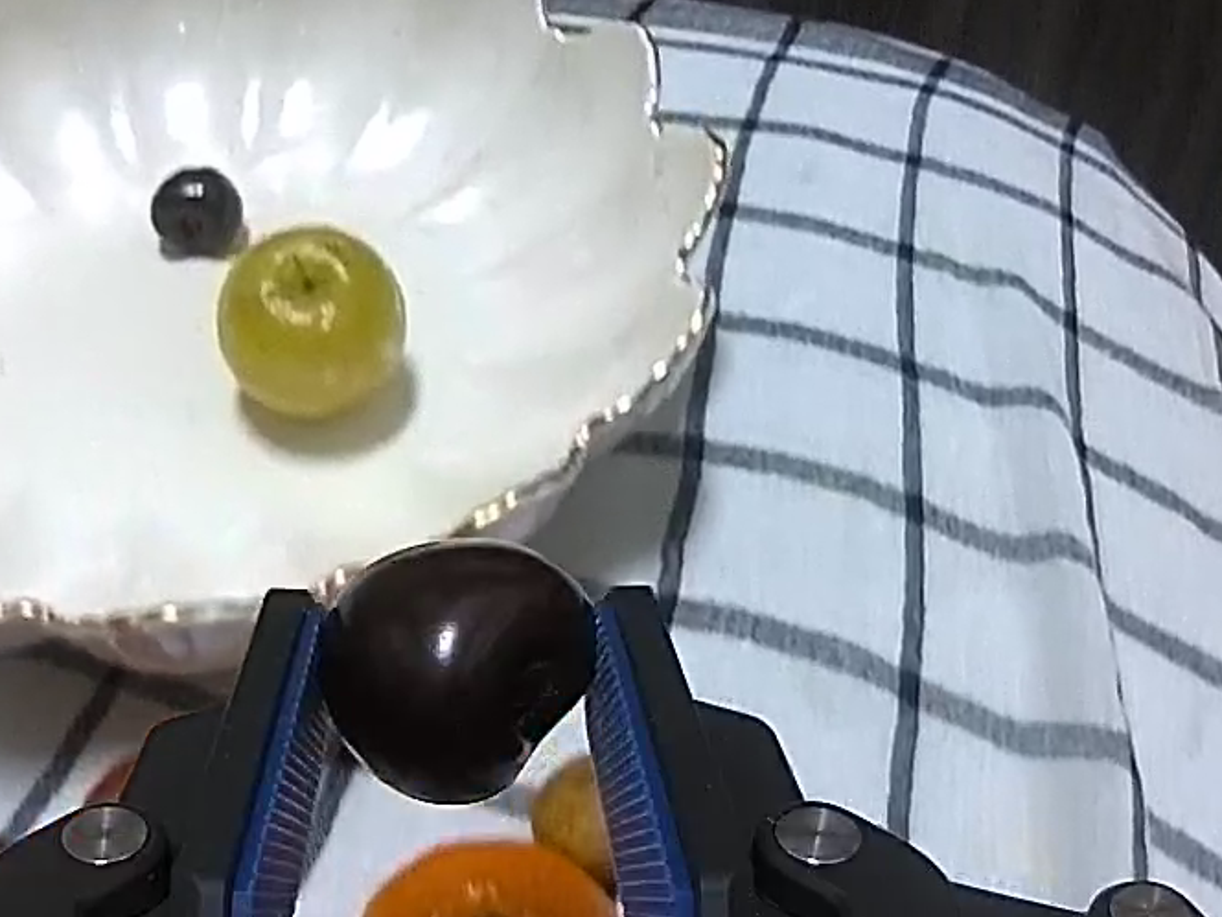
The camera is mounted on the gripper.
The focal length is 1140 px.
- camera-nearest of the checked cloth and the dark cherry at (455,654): dark cherry
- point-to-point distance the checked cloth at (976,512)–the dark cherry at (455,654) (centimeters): 21
